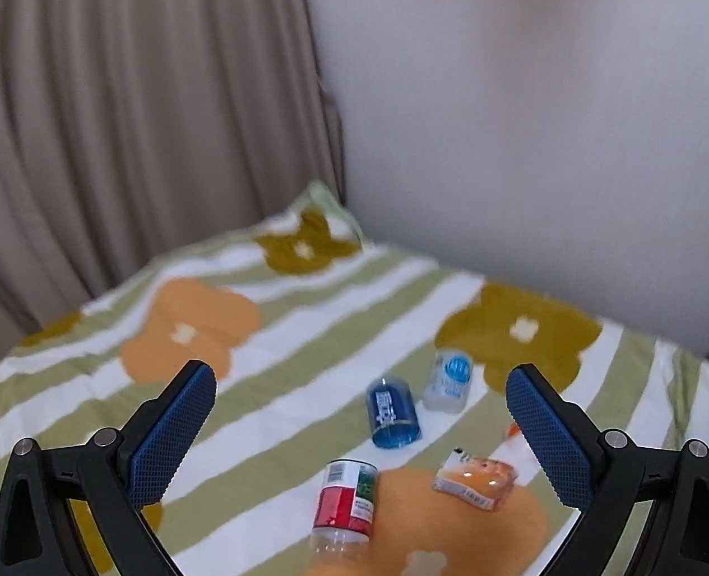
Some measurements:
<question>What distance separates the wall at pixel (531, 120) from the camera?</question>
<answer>25.8 inches</answer>
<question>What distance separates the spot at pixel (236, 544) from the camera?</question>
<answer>12.6 inches</answer>
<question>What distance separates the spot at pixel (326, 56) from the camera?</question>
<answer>37.0 inches</answer>
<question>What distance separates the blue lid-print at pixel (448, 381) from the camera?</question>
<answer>17.4 inches</answer>
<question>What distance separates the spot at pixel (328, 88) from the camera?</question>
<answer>39.4 inches</answer>
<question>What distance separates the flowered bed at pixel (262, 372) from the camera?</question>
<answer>21.4 inches</answer>
